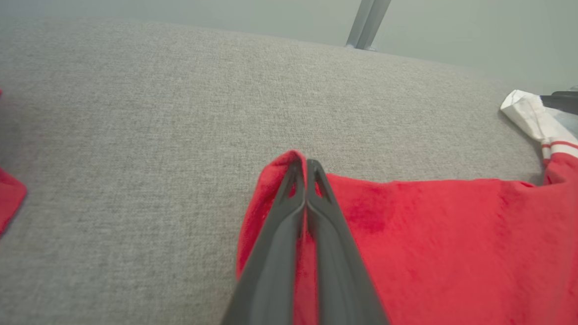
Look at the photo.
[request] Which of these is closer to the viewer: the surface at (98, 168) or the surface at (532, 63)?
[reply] the surface at (98, 168)
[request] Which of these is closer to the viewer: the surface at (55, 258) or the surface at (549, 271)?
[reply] the surface at (55, 258)
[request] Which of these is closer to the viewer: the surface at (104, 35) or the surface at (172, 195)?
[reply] the surface at (172, 195)
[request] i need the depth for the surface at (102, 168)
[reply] around 119 mm
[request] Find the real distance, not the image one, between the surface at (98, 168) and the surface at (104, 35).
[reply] around 151 mm
